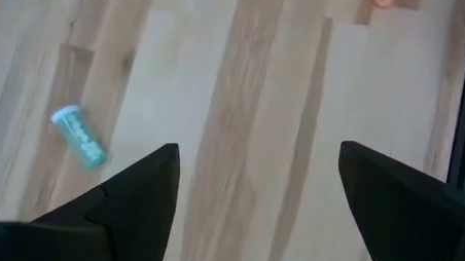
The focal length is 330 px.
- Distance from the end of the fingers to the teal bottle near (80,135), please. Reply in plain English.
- From the fingertips, the distance to the teal bottle near (80,135) comes to 0.265 m.
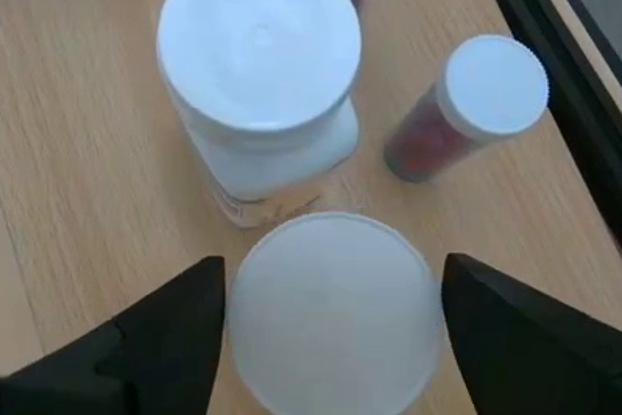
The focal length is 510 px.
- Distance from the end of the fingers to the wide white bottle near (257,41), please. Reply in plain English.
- From the fingertips, the distance to the wide white bottle near (257,41) comes to 0.052 m.
